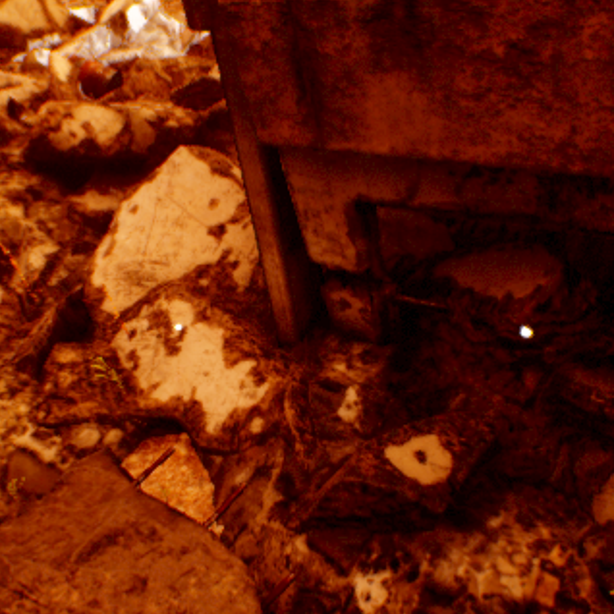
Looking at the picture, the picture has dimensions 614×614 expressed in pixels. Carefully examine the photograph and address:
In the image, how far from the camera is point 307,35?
248 centimetres

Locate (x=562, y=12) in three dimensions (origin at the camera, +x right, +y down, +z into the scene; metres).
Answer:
(0.78, -0.90, 2.05)

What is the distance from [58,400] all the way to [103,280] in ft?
4.22

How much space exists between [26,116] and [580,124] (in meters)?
7.08

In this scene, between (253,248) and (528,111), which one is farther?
(253,248)

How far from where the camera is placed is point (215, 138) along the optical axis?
8197 mm

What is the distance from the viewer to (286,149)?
3116mm

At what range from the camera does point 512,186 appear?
277 cm

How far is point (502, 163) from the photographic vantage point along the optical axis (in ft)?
8.31

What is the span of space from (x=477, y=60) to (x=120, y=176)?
5539mm

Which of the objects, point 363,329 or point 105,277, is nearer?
point 363,329

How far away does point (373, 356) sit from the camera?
4.03 meters

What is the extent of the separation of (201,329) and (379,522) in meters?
2.00

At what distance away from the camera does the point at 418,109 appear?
2.52 meters

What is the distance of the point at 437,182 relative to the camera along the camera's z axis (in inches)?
113

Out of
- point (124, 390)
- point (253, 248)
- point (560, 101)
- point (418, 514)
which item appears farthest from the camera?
point (253, 248)

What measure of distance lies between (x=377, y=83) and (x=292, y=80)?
1.24 feet

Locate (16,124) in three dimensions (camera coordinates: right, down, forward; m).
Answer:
(-3.52, -2.17, 7.48)

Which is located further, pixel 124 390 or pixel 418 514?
pixel 124 390

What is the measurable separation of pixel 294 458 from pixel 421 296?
1.25 meters

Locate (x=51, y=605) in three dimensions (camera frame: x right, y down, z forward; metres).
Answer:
(-1.03, 1.20, 2.33)

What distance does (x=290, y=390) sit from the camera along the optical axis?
3.83 meters

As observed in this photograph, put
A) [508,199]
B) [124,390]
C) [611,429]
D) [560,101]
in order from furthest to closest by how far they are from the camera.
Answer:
1. [124,390]
2. [611,429]
3. [508,199]
4. [560,101]
